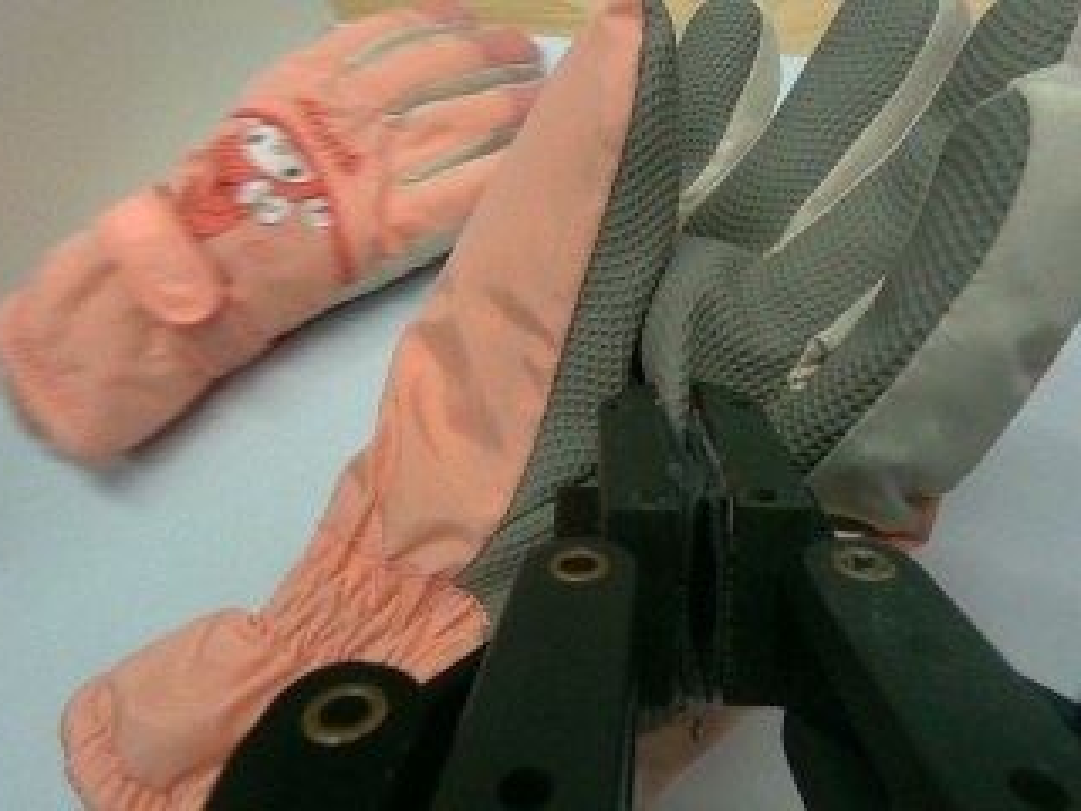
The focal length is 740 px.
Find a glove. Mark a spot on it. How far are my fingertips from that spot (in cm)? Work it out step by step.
Where the fingertips would meet: pixel (668, 447), depth ~ 11.2 cm
Glove: pixel (325, 194), depth ~ 23.3 cm
Ahead = object depth - fingertip depth = 23.3 - 11.2 = 12.1 cm
Right of the fingertips ~ -9.9 cm
Down from the fingertips ~ -7.4 cm
Total distance = sqrt(ahead**2 + right**2 + down**2) = sqrt(12.1**2 + (-9.9)**2 + (-7.4)**2) = 17.3 cm
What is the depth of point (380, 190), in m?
0.238
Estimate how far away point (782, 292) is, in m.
0.109
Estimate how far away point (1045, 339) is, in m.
0.082
